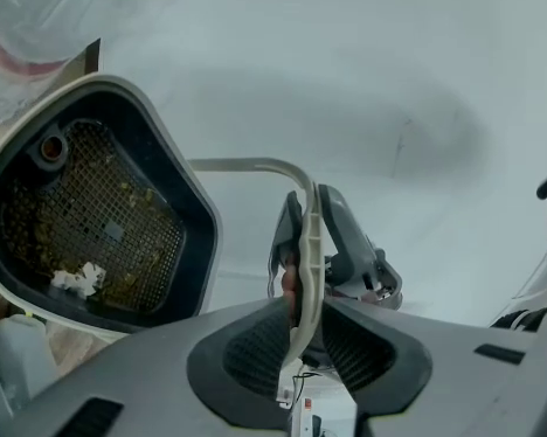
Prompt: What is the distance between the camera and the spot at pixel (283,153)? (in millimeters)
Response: approx. 307 mm

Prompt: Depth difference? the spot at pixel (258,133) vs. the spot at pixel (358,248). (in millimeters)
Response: approx. 176 mm

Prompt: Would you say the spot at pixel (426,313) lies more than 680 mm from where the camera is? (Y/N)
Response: N

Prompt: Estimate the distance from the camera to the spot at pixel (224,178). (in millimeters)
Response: approx. 364 mm

